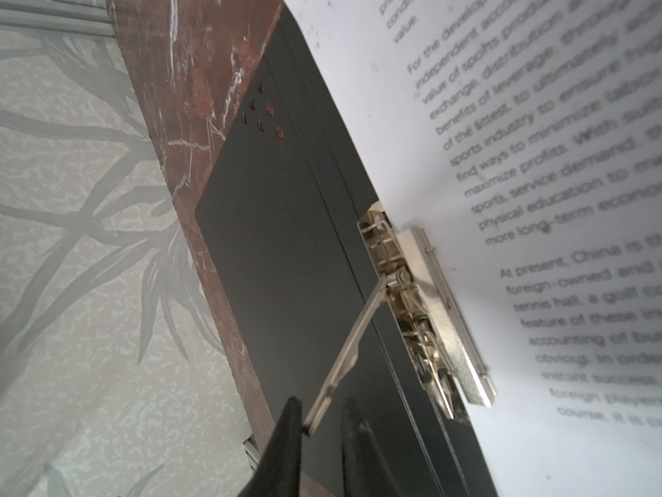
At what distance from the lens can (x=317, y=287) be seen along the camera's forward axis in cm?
18.5

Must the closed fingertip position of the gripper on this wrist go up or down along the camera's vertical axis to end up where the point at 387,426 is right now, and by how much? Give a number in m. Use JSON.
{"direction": "down", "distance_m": 0.049}

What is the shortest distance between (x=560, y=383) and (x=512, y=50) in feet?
0.309

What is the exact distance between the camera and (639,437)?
0.082 meters

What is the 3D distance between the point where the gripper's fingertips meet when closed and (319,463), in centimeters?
22.3

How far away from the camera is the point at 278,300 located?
0.235 metres

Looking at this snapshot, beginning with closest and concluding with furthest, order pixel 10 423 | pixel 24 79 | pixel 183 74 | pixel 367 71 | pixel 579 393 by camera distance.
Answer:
pixel 579 393 → pixel 367 71 → pixel 183 74 → pixel 10 423 → pixel 24 79

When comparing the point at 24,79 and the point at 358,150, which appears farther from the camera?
the point at 24,79

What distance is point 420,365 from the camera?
133 millimetres

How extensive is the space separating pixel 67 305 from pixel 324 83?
1.605 feet

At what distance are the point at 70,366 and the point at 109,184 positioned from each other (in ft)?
0.868

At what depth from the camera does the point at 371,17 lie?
10.3cm

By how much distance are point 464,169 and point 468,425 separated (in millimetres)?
103

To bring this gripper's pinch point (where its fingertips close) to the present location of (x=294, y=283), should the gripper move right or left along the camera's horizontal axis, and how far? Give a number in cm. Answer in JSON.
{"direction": "left", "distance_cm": 2.2}

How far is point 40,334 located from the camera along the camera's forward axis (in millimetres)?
373

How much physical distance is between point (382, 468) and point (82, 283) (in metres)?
0.519

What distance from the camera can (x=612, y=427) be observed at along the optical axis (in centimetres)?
8.6

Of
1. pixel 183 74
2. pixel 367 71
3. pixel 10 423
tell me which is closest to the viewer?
pixel 367 71

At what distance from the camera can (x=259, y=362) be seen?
1.030ft

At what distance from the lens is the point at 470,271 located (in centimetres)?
10.4

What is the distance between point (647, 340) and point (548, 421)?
4.0 centimetres

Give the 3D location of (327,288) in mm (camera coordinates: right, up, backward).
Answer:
(-3, -24, -178)

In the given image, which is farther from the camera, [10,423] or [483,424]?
[10,423]

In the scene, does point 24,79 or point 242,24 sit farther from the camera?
point 24,79

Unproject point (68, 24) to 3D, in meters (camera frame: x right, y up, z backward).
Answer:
(-0.405, 0.324, -0.414)

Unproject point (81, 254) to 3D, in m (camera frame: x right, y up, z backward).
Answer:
(-0.383, -0.008, -0.410)

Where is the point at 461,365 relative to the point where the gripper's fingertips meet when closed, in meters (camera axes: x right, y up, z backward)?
(0.058, 0.007, -0.021)
